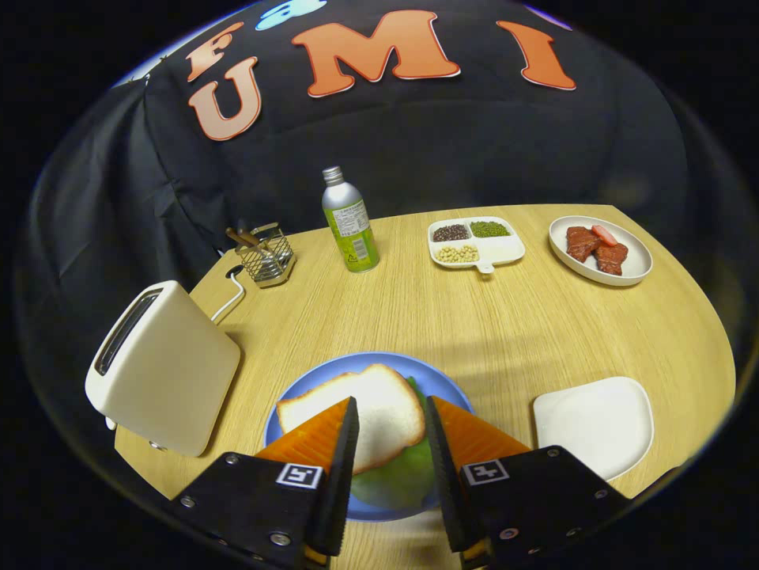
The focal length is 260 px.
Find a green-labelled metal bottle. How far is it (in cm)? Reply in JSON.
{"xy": [345, 210], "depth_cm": 36.9}
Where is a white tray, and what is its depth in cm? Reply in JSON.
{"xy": [500, 250], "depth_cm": 40.5}
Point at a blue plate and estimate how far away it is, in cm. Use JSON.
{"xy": [433, 381], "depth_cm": 23.9}
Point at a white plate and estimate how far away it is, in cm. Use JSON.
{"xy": [556, 230], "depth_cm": 41.1}
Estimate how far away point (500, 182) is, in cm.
56.2
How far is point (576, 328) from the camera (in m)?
0.267
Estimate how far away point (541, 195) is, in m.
0.561
